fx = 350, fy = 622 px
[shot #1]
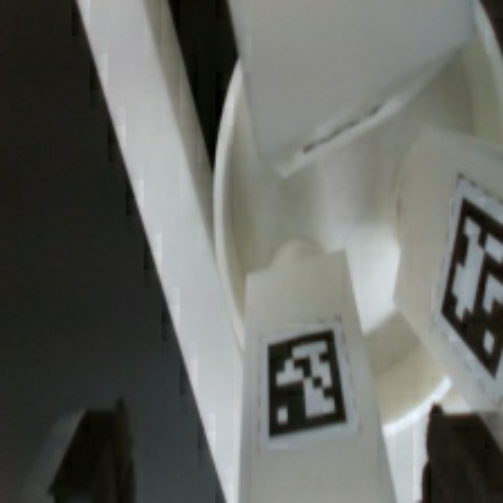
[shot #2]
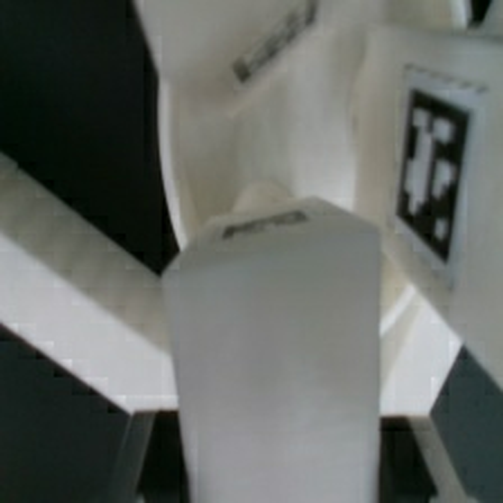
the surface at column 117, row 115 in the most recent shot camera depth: 0.145 metres
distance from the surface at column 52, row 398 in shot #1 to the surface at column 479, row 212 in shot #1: 0.189 metres
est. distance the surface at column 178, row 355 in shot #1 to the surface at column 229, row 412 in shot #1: 0.042 metres
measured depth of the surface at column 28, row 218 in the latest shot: 0.135 metres
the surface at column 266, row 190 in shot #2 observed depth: 0.141 metres
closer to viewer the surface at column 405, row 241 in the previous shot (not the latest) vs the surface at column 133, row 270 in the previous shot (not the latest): the surface at column 405, row 241 in the previous shot (not the latest)
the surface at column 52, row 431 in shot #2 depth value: 0.180 metres
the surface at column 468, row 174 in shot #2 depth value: 0.075 metres
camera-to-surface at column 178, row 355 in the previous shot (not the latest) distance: 0.171 metres
